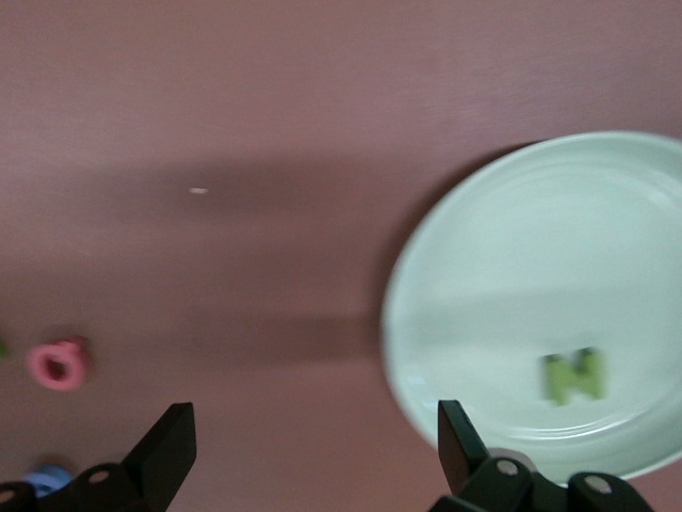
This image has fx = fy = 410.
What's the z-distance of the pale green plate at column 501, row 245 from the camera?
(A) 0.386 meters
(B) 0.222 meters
B
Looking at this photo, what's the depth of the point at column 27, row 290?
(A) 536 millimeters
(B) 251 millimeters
B
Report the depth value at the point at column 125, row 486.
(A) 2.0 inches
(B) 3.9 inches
B
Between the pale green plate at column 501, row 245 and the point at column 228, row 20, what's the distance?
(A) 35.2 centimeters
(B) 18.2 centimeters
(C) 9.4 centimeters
B
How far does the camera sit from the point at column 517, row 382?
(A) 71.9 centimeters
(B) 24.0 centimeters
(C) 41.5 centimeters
B
